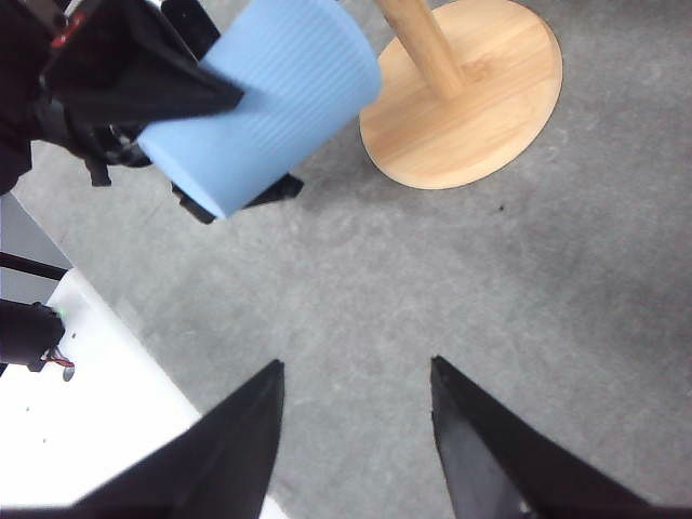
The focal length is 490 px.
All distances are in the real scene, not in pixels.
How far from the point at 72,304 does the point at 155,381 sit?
0.168 metres

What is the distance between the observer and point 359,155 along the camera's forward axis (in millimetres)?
395

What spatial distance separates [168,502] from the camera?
2.64 inches

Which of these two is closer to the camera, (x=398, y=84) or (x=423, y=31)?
(x=423, y=31)

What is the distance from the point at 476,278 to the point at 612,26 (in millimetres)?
188

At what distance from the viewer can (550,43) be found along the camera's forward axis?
0.327 m

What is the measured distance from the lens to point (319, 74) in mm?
212

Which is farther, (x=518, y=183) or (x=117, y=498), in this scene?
(x=518, y=183)

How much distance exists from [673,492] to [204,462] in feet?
0.841

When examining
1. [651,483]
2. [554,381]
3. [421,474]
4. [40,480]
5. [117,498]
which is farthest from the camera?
[40,480]

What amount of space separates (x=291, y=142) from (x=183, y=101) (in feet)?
0.165

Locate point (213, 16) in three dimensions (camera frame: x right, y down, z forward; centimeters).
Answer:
(-15.9, -27.0, 55.0)

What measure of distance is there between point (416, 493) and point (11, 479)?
17.46 inches

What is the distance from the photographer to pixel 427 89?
36.4cm

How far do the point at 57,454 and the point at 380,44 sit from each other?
484mm

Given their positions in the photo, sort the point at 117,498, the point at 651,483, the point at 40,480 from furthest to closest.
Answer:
the point at 40,480, the point at 651,483, the point at 117,498

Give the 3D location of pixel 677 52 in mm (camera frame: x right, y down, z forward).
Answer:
(195, -125, 297)

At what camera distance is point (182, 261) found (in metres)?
0.462

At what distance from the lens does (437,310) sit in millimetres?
326

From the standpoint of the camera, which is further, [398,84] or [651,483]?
[398,84]

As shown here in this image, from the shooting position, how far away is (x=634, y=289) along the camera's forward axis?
10.76 inches

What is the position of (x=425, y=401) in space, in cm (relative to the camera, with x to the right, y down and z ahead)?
(4.5, 9.2, 31.2)

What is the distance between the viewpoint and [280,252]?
40.7 cm
